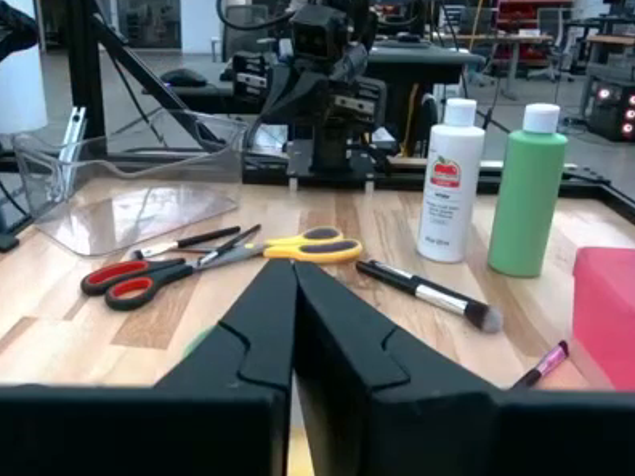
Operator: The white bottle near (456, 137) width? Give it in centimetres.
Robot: 4.7 centimetres
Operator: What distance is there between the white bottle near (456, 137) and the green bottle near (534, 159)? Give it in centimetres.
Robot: 7.0 centimetres
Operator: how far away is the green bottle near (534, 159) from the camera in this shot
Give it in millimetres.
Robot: 468 millimetres
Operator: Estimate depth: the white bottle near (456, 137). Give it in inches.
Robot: 19.5 inches
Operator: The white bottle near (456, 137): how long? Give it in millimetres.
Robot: 166 millimetres
